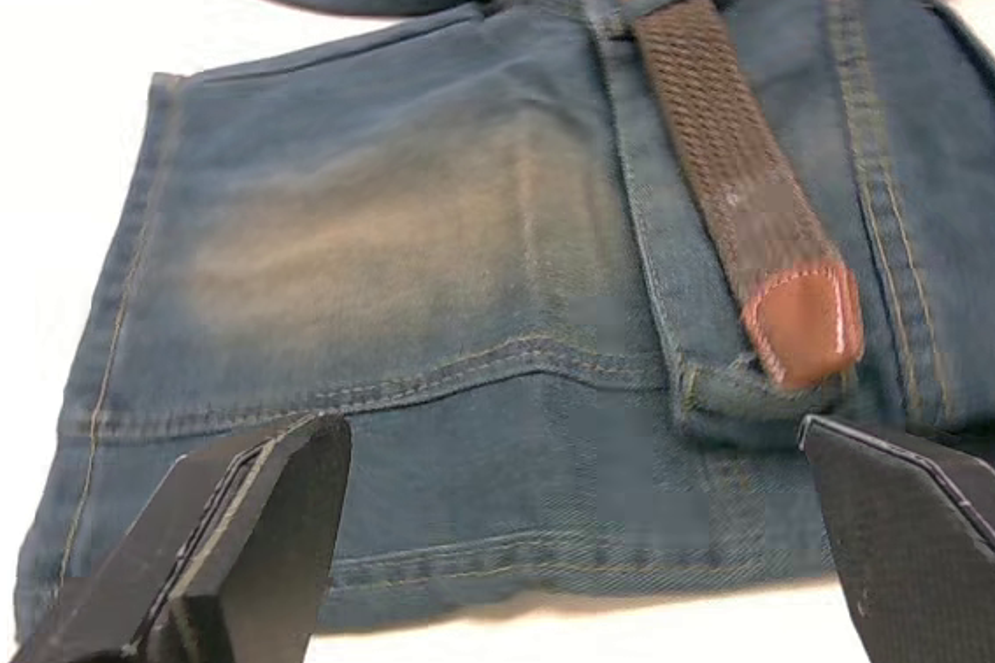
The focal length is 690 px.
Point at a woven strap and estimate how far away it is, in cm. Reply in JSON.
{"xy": [792, 285], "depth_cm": 21.7}
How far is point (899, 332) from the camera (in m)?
0.21
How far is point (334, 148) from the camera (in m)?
0.32
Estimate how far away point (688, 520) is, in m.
0.21
